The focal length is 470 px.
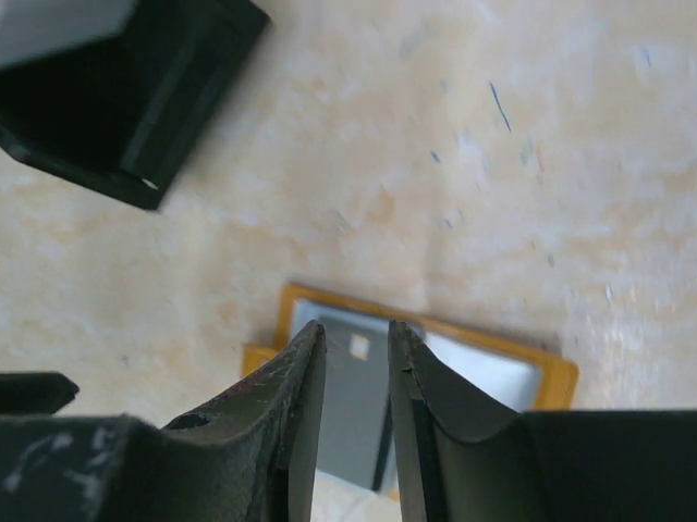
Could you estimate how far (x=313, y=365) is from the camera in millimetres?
113

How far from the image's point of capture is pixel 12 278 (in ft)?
1.095

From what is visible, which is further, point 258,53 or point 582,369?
point 258,53

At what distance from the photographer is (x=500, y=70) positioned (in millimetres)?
224

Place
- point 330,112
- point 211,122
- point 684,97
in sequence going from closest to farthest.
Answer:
point 684,97 → point 330,112 → point 211,122

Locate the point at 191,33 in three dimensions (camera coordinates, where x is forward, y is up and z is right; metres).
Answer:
(0.227, 0.109, -0.075)

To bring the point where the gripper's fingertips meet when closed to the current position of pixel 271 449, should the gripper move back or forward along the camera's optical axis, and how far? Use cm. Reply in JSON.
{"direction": "back", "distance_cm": 8.4}

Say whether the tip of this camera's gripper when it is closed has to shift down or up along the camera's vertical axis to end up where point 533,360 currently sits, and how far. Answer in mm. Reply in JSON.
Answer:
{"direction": "down", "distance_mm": 26}

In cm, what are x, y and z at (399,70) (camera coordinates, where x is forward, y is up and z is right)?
(23.9, 9.7, 2.6)

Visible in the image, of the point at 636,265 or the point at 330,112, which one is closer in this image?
the point at 636,265

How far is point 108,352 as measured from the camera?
31.3 cm

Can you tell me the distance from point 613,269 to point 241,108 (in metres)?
0.213

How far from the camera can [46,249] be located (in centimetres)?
32.2

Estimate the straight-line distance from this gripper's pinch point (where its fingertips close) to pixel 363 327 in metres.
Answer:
0.094

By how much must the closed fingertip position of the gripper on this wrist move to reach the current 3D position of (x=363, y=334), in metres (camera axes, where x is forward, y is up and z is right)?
(0.093, -0.016, 0.005)

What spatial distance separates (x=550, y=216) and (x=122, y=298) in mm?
259

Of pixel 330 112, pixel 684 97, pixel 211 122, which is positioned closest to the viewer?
pixel 684 97

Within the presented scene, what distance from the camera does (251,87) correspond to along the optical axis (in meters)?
0.266

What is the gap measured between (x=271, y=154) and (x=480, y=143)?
11.4 cm

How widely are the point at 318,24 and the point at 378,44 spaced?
0.116 feet

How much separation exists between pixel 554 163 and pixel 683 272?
7.7cm

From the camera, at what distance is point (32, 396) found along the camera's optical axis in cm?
18.3

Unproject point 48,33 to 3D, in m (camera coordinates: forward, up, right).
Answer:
(0.245, 0.116, -0.153)

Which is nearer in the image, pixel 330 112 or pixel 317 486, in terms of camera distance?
pixel 330 112

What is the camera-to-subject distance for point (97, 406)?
12.61 inches

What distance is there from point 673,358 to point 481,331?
0.088m

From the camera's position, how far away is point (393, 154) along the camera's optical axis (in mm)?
244
